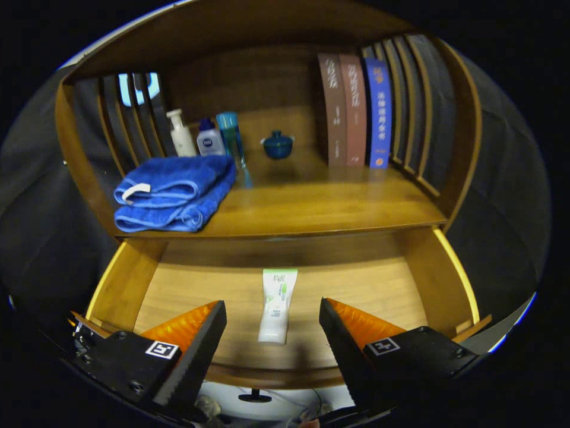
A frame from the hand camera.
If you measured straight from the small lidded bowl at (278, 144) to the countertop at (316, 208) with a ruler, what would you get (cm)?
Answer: Around 20.3 centimetres, point to point.
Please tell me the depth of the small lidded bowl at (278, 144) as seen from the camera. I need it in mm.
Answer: Roughly 378 millimetres.
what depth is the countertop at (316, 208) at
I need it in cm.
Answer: It's roughly 25.8 centimetres from the lens.
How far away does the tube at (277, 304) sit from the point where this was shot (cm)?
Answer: 25.1 centimetres.
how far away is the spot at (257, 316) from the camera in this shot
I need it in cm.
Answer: It's 24.8 centimetres away.
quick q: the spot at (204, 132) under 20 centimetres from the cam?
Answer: no
